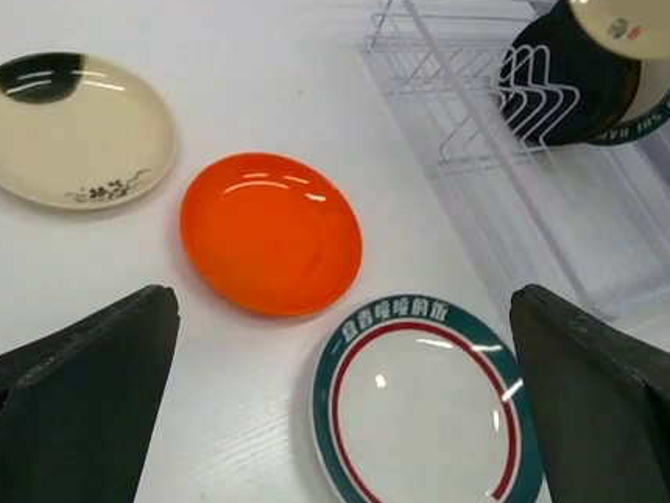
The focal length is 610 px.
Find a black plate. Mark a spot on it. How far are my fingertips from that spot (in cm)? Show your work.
Where the fingertips would meet: pixel (343, 290), depth ≈ 14.9 cm
Black plate: pixel (603, 75), depth ≈ 62.8 cm
Ahead = object depth − fingertip depth = 62.8 − 14.9 = 47.9 cm
Right of the fingertips ≈ 25.0 cm
Down from the fingertips ≈ -17.0 cm
Distance = √(ahead² + right² + down²) = √(47.9² + 25.0² + (-17.0)²) = 56.6 cm
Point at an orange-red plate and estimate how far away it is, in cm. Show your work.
Pixel: (267, 229)
Edges: (188, 193), (354, 276)
Size in the image = √((354 − 188)² + (276 − 193)²) = 186 px
True size ≈ 14.7 cm
Distance from the camera = focal length × true size ÷ size in the image = 610 × 14.7 ÷ 186 = 48.2 cm
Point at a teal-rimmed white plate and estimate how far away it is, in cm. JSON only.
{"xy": [419, 405], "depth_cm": 47.5}
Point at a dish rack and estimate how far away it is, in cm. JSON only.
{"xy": [617, 226], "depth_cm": 70.4}
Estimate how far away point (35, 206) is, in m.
0.43
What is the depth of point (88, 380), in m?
0.10
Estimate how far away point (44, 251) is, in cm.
41.4
